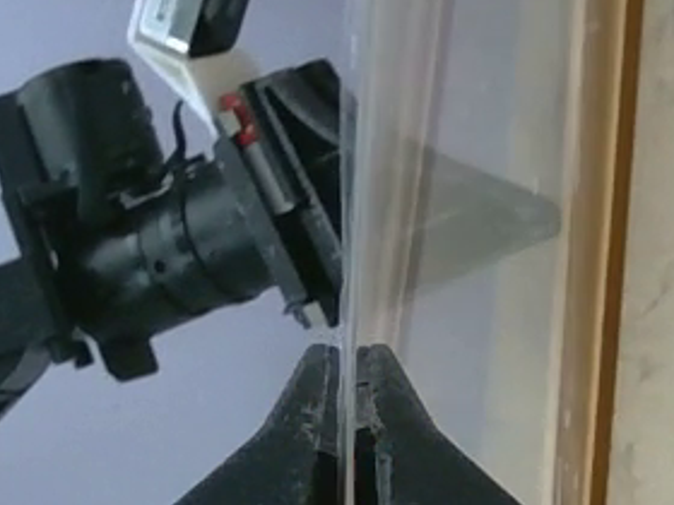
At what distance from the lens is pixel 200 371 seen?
2.117 feet

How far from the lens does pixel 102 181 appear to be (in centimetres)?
44.0

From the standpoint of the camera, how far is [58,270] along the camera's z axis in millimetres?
443

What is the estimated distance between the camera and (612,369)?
1.277 ft

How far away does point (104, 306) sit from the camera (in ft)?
1.458

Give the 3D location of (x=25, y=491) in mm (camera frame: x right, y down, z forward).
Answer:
(-196, 151, 662)

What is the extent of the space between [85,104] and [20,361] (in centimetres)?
11.0

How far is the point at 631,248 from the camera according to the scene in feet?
1.222

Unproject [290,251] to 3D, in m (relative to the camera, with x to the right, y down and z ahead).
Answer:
(-0.018, 0.000, 0.401)

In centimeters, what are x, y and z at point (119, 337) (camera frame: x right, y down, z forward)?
(-9.5, 3.7, 45.8)

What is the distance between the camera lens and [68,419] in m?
0.648

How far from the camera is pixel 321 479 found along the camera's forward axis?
0.095 meters

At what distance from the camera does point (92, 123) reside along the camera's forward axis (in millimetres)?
442

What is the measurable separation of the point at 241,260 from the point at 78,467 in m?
0.301
